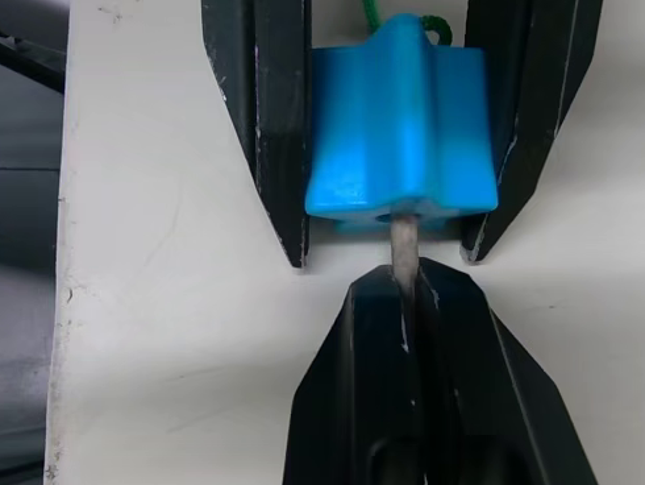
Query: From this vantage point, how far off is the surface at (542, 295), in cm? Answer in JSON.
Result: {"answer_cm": 9.7}
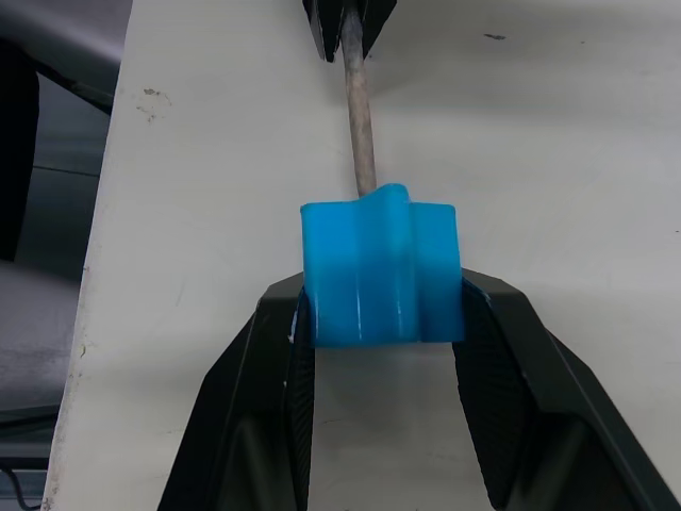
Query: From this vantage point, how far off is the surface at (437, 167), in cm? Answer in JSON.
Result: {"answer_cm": 10.8}
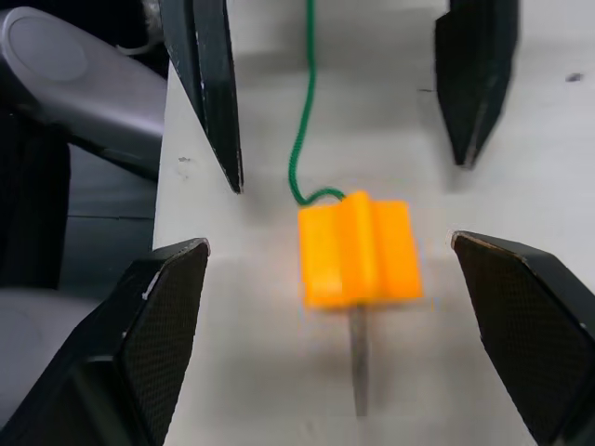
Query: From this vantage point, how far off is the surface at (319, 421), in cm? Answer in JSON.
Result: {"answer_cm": 10.2}
